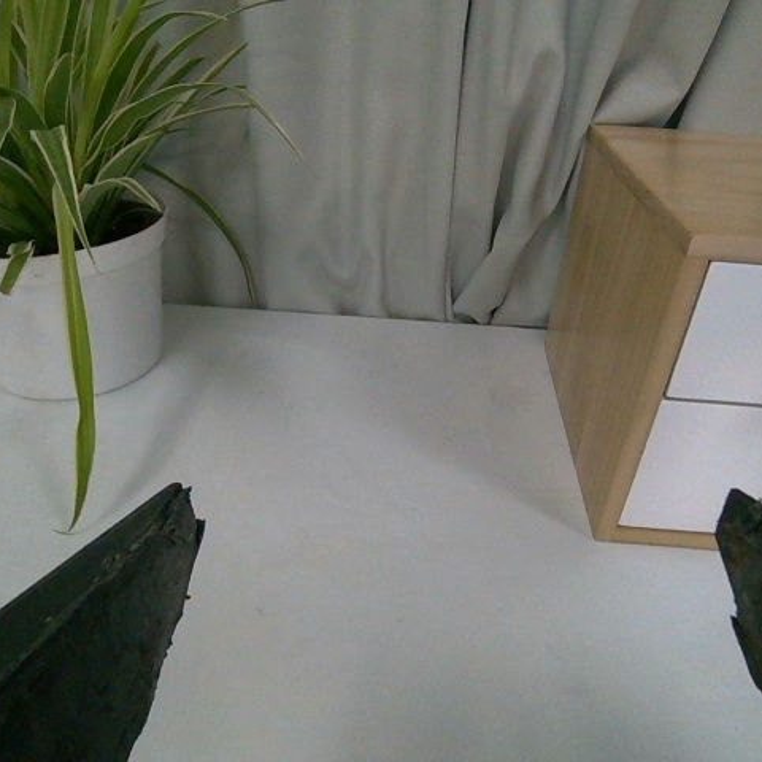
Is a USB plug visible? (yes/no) no
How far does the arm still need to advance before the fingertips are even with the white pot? 13 in
